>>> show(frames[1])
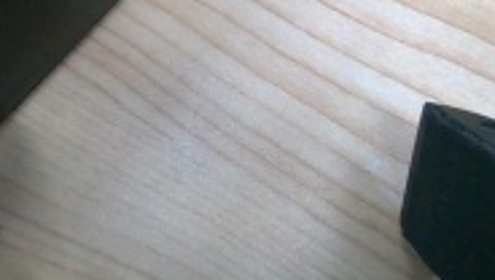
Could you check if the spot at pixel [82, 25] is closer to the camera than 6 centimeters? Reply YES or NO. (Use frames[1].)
NO

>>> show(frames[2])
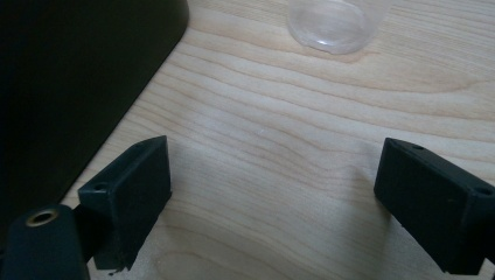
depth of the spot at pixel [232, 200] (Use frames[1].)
About 10.8 centimeters from the camera.

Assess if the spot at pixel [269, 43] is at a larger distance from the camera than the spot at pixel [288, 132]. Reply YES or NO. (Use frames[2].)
YES

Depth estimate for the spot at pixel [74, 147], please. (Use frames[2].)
9.5 centimeters from the camera.

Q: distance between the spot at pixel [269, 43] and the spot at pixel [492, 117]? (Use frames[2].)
Close to 11.0 centimeters.

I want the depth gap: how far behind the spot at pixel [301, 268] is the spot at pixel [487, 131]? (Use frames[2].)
The spot at pixel [487, 131] is farther by 2.3 centimeters.

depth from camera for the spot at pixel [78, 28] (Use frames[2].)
About 8.1 centimeters.

